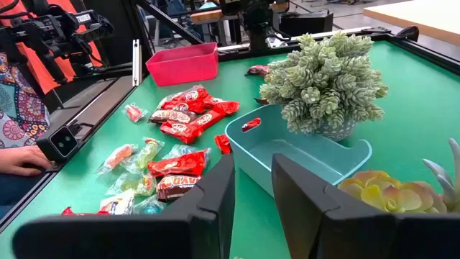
toward the brown candy bar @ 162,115, the camera-relative depth direction for the pale blue basket @ 333,160: farther
Since the pale blue basket @ 333,160 won't move, the brown candy bar must go to the right in the image to meet it.
In this picture, the brown candy bar is positioned, with respect to the green spiky plant, to the left.
the on-screen vertical direction for getting the green spiky plant to the pale blue basket @ 333,160 is down
The way the brown candy bar must go, vertically in the frame, to land at the pale blue basket @ 333,160 is down.
the brown candy bar is the destination; in depth from the camera, the green spiky plant goes farther
